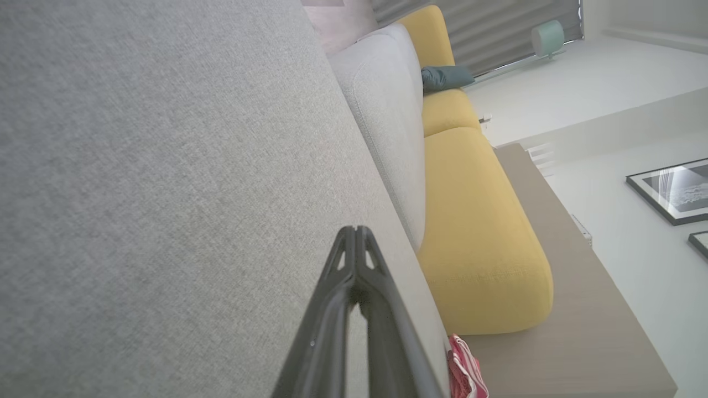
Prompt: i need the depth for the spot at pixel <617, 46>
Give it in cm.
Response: Roughly 239.9 centimeters from the viewpoint.

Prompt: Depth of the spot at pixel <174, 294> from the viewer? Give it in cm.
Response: It's about 12.6 centimeters away.

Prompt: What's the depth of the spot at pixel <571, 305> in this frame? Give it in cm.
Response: The camera is 87.5 centimeters from the spot at pixel <571, 305>.

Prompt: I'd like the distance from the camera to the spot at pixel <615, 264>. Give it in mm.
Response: The depth is 1170 millimeters.

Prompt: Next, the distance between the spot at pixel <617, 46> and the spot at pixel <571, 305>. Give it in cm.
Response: Around 300.5 centimeters, point to point.

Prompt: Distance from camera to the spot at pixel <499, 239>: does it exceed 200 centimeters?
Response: no

